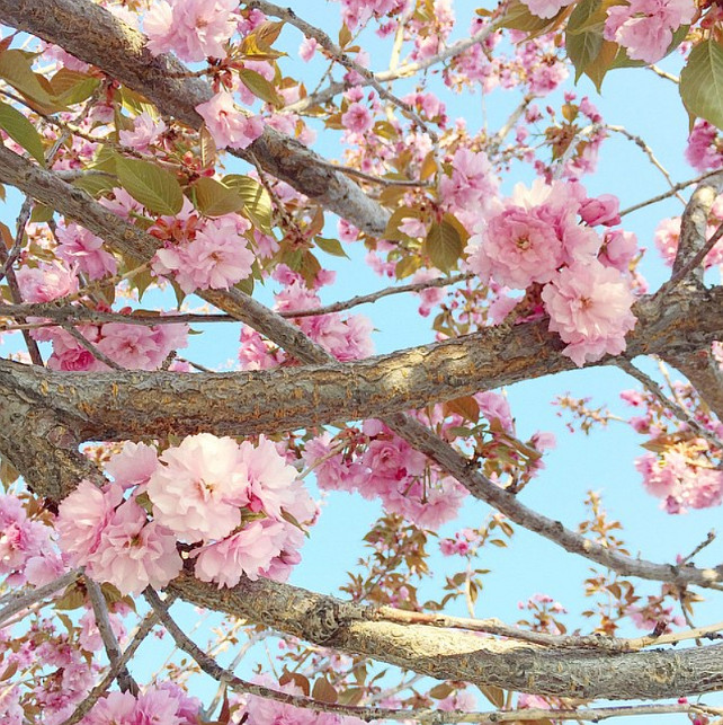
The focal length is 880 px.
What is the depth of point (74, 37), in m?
0.60
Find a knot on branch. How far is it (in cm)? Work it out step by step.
Position in the image: (324, 621)
Endpoints: (308, 637), (341, 608)
Apparent span = sqrt((341 - 308)^2 + (637 - 608)^2) = 44 px
Actual span ≈ 2.2 cm
Distance = focal length * actual span / apparent span = 880 * 2.2 / 44 = 44.0 cm
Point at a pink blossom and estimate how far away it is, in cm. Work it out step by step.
Position in the image: (199, 487)
Endpoints: (185, 540), (214, 435)
Apparent span = sqrt((214 - 185)^2 + (540 - 435)^2) = 109 px
Actual span ≈ 5.0 cm
Distance = focal length * actual span / apparent span = 880 * 5.0 / 109 = 40.4 cm
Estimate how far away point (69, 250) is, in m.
0.62
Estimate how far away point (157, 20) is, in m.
0.57
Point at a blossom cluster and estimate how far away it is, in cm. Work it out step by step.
Position in the image: (190, 512)
Endpoints: (57, 528), (310, 501)
Apparent span = sqrt((310 - 57)^2 + (528 - 501)^2) = 254 px
Actual span ≈ 12.0 cm
Distance = focal length * actual span / apparent span = 880 * 12.0 / 254 = 41.6 cm
